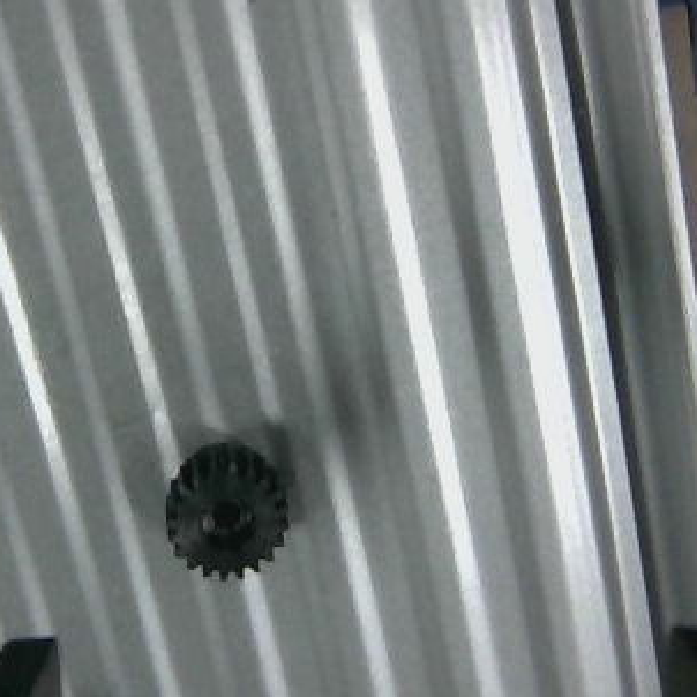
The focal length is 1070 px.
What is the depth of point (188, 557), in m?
0.19
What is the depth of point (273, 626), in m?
0.20
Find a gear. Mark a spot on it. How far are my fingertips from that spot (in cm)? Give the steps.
Where the fingertips would meet: at (358, 663), depth: about 16.0 cm
Gear: at (225, 495), depth: about 18.8 cm
Ahead = object depth - fingertip depth = 18.8 - 16.0 = 2.8 cm
Right of the fingertips: about -2.1 cm
Down from the fingertips: about -1.9 cm
Straight-line distance = sqrt(ahead^2 + right^2 + down^2) = sqrt(2.8^2 + (-2.1)^2 + (-1.9)^2) = 4.0 cm
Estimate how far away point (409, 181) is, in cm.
18.7
